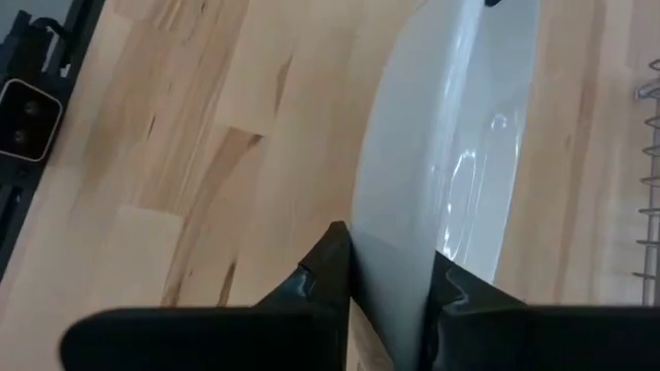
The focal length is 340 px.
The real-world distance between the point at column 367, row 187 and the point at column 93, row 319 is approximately 64 mm.
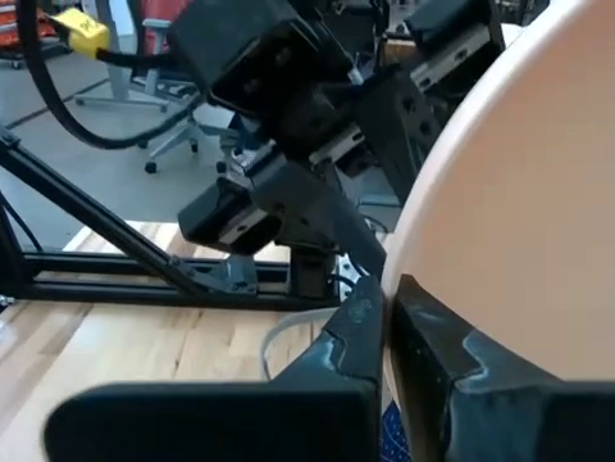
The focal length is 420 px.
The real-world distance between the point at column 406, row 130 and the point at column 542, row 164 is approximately 77 mm.
